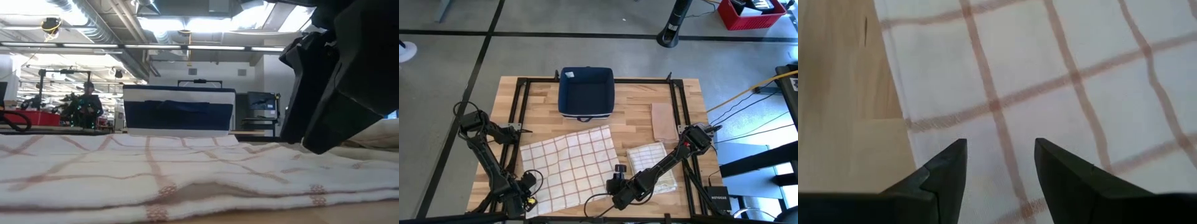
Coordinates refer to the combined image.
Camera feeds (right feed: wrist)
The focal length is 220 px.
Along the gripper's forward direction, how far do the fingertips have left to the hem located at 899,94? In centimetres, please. 2.9 cm
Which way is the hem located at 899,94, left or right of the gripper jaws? left
